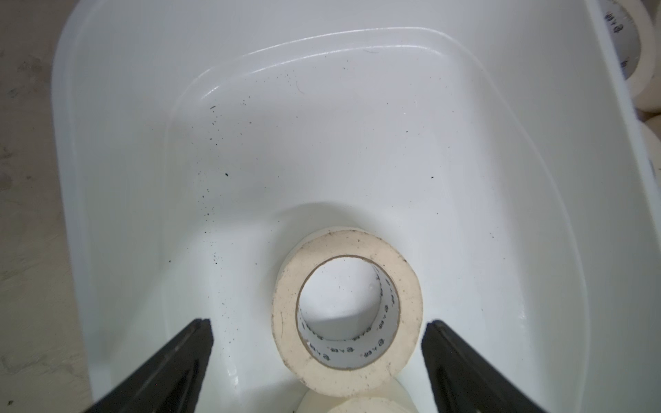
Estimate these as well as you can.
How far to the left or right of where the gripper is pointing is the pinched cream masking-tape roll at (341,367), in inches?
right: 0.6in
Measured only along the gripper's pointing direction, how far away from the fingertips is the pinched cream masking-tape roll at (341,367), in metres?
about 0.040m
